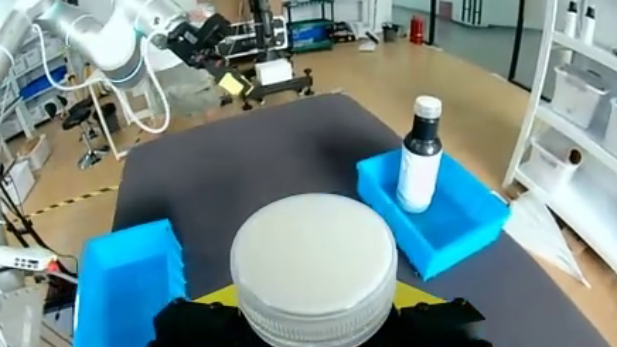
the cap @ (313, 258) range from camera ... 7.4cm
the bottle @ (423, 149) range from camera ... 43.2cm
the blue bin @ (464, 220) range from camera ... 48.7cm
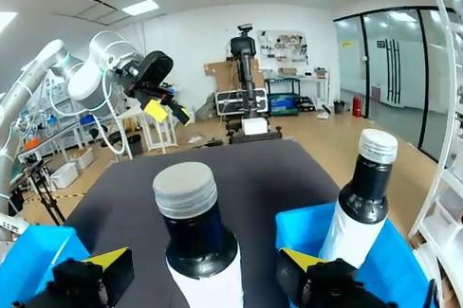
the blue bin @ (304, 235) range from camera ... 27.5cm
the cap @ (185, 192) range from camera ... 11.4cm
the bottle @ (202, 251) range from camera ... 13.5cm
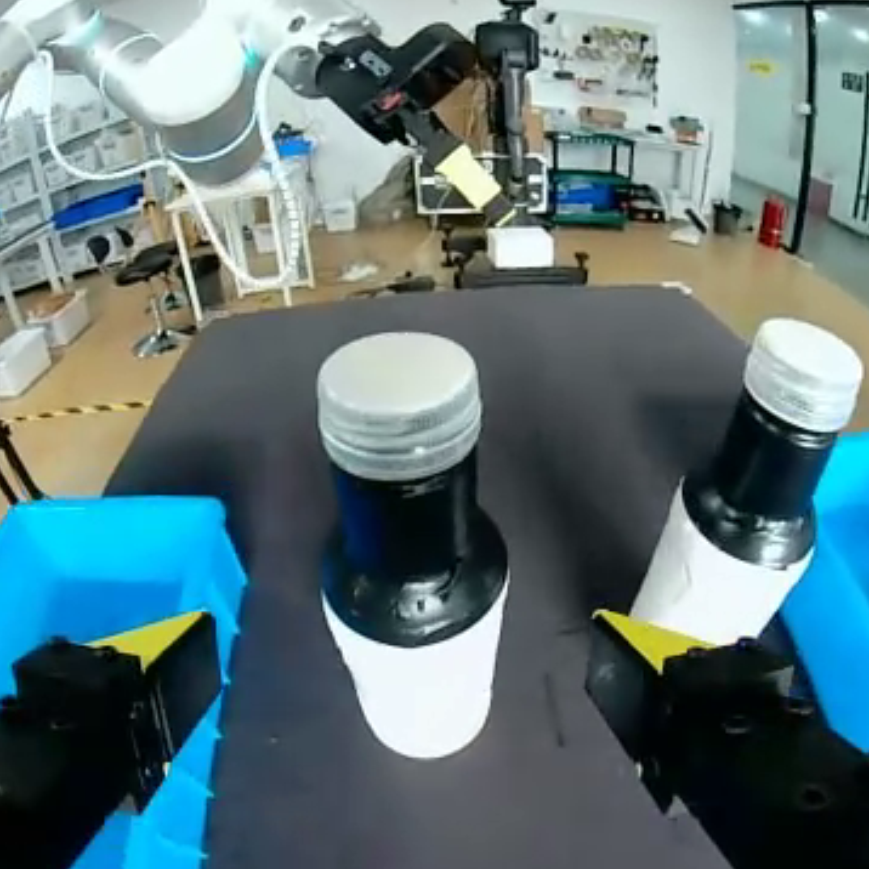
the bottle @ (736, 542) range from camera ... 15.0cm
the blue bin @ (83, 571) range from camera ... 29.4cm
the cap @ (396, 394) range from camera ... 11.3cm
